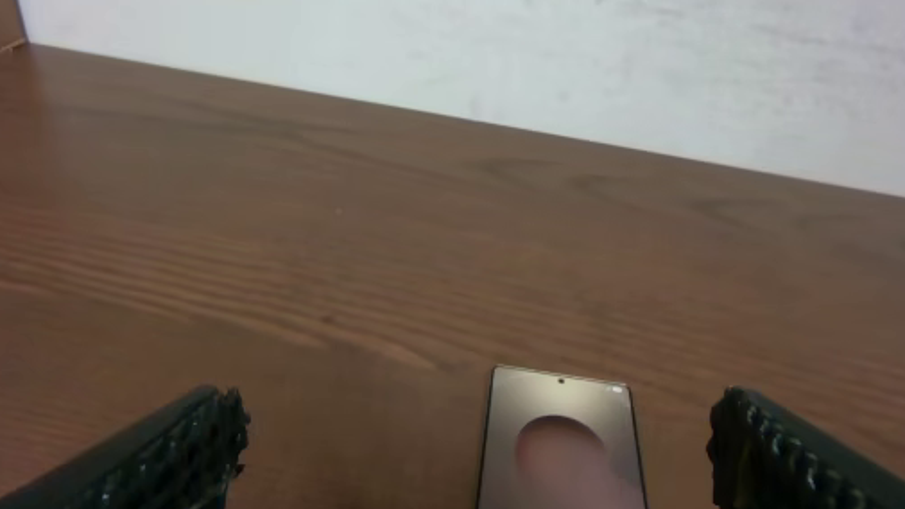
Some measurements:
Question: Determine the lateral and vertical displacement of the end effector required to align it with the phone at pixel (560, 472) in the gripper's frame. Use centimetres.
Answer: 3.8 centimetres to the right; 15.8 centimetres down

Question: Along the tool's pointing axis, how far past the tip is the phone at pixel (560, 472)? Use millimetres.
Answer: 121 millimetres

